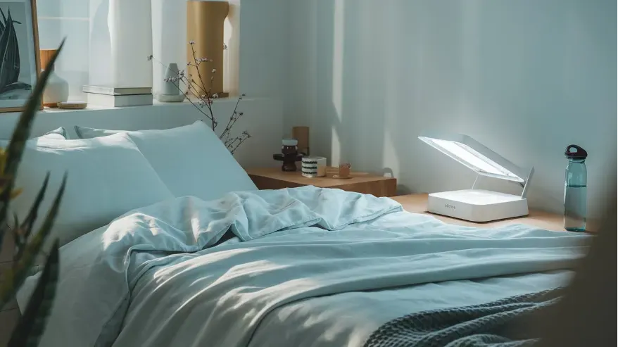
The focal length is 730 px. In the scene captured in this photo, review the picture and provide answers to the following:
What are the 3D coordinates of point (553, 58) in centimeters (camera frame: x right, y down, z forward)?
(107, -51, 322)

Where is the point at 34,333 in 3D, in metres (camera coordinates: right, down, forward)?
(-0.20, 0.12, 0.54)

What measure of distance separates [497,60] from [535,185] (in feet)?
2.01

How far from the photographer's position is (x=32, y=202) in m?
2.76

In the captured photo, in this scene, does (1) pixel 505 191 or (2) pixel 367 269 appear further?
(1) pixel 505 191

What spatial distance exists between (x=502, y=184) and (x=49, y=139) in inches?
81.0

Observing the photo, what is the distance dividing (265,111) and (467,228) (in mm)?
1882

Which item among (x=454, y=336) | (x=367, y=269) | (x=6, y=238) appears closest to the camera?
(x=454, y=336)

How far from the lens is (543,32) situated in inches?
128

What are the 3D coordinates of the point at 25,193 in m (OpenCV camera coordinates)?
(-1.06, 0.08, 2.74)

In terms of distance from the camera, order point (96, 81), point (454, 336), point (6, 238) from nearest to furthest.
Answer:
point (454, 336), point (6, 238), point (96, 81)

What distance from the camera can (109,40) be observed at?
3.91 meters

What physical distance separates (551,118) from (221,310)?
192 cm

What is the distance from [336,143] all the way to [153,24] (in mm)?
1298

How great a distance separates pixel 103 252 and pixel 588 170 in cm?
201

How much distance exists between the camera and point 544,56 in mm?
3258

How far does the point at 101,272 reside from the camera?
7.59 feet

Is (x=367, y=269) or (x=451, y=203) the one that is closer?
(x=367, y=269)

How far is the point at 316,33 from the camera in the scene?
14.4ft

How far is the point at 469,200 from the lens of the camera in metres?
3.20

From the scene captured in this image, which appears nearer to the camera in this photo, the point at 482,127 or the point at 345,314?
the point at 345,314

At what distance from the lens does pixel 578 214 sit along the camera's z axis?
114 inches

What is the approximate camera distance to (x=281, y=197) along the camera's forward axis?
3.01m
